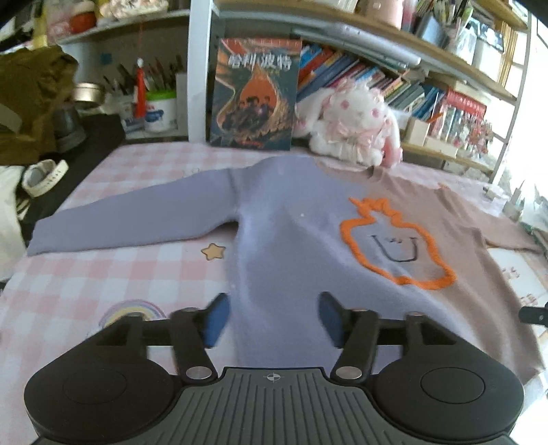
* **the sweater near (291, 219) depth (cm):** 30.3
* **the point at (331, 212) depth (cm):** 33.1
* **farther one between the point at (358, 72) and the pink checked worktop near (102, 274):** point at (358, 72)
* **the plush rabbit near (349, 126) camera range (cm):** 45.6
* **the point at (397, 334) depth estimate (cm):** 8.2
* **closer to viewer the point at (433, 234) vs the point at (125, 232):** point at (125, 232)
